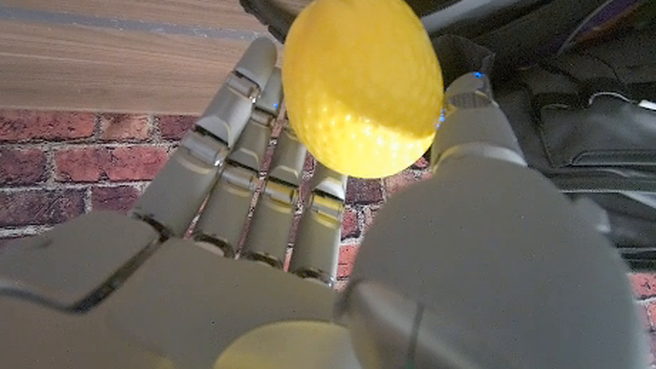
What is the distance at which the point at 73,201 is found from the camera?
0.52 metres

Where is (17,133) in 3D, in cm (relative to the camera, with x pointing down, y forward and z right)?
(-8.4, 49.5, -54.6)

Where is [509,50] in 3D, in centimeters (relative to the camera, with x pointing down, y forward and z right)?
(-13.2, 36.7, 19.1)

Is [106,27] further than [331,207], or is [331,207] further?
[106,27]

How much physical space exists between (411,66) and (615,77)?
12.58 inches

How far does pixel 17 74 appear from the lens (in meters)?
0.39

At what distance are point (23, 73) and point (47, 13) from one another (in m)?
0.15

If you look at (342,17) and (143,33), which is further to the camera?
(143,33)

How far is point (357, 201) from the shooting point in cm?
70.3

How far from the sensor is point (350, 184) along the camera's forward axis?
2.312ft

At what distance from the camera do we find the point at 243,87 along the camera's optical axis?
119 millimetres

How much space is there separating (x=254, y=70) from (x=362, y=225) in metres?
0.60

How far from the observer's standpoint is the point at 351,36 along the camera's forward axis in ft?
0.35

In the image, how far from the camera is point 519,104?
1.141 feet

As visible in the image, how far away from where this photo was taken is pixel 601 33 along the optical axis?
38.1 cm

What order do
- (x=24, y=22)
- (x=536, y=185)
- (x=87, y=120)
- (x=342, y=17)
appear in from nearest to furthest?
(x=536, y=185)
(x=342, y=17)
(x=24, y=22)
(x=87, y=120)

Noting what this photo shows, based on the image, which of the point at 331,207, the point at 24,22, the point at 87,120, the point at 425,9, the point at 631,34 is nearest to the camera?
the point at 331,207

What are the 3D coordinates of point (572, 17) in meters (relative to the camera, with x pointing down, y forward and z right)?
(-0.153, 0.350, 0.240)

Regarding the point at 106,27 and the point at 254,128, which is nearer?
the point at 254,128

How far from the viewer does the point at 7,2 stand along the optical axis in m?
0.28

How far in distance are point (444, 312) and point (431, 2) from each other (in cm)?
21.1

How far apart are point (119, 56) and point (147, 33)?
0.07 m

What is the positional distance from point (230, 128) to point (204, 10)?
30.6 centimetres
